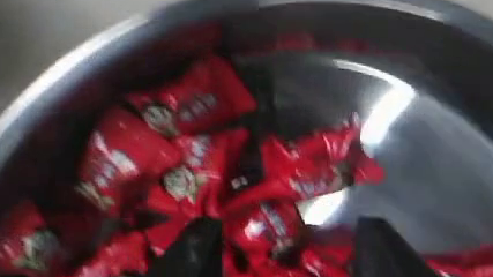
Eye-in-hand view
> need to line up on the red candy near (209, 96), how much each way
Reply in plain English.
Lining the jaws up with the red candy near (209, 96) requires a translation of 27 millimetres left and 8 millimetres up.
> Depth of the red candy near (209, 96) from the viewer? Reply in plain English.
Along the camera's viewing axis, the red candy near (209, 96) is 192 millimetres out.
